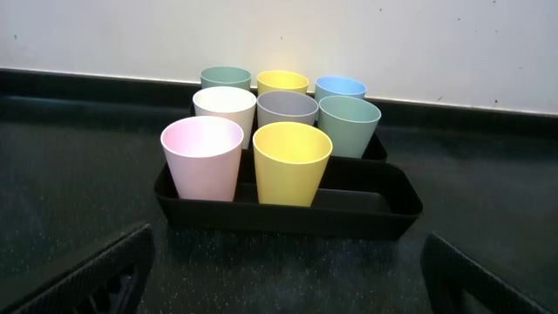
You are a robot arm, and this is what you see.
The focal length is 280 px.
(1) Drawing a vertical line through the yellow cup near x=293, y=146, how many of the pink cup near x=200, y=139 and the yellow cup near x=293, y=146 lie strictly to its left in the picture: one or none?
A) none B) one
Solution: B) one
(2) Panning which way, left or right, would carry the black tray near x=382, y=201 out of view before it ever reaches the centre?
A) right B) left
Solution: B) left
